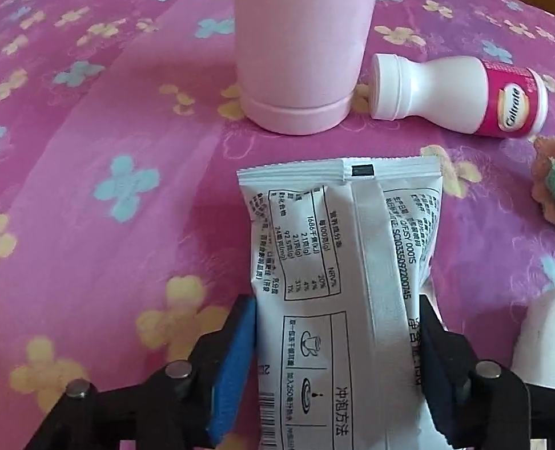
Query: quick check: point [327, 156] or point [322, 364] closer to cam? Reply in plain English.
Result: Should be point [322, 364].
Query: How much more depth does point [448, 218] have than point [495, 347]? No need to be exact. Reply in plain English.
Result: Point [448, 218] sits 35 millimetres further back.
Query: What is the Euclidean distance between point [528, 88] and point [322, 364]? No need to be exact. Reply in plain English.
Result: Around 183 millimetres.
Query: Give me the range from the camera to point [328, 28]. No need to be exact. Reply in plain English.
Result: The depth is 131 millimetres.
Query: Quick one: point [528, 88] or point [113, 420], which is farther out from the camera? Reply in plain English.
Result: Farther: point [528, 88]
